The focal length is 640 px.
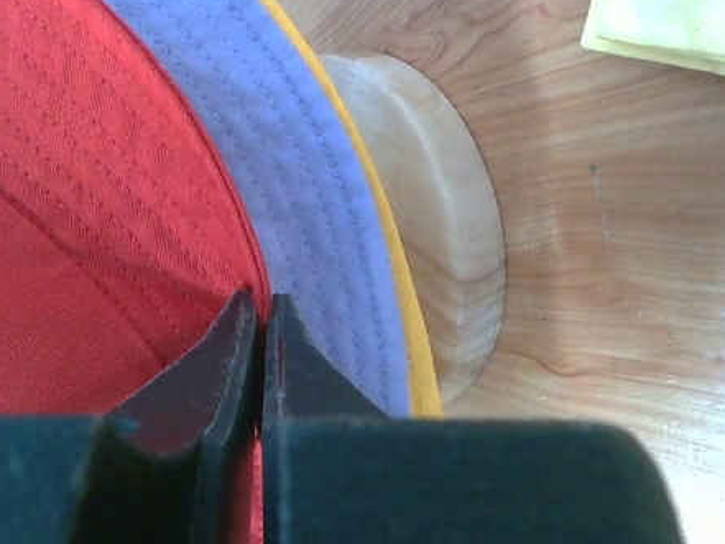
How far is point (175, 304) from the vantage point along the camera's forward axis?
13.8 cm

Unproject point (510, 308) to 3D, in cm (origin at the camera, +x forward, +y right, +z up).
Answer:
(22.6, 5.0, -1.2)

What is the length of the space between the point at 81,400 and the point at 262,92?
0.079 metres

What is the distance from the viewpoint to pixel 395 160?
0.714 feet

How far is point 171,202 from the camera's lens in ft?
0.447

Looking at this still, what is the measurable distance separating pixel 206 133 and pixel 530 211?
115 millimetres

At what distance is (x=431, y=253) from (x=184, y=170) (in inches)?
4.09

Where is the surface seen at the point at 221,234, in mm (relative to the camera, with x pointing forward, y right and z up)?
(136, -31, 8)

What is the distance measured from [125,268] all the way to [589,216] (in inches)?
5.15

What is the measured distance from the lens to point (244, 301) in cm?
13.1

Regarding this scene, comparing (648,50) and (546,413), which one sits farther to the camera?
(546,413)

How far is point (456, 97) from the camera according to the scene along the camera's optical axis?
0.733ft

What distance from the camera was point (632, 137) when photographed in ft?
0.576

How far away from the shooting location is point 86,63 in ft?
0.445

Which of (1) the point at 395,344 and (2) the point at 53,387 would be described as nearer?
(2) the point at 53,387

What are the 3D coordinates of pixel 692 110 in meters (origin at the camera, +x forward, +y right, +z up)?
(0.161, 0.080, 0.039)

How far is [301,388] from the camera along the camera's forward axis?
0.291 ft

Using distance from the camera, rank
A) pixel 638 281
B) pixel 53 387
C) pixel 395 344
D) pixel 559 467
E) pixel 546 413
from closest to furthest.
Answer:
1. pixel 559 467
2. pixel 53 387
3. pixel 395 344
4. pixel 638 281
5. pixel 546 413

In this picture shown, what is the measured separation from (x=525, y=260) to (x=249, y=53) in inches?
4.59

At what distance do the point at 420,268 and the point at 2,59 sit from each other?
0.142 m

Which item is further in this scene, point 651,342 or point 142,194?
point 651,342

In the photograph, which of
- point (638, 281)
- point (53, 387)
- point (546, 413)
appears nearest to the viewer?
point (53, 387)

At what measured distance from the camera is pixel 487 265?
0.218 metres
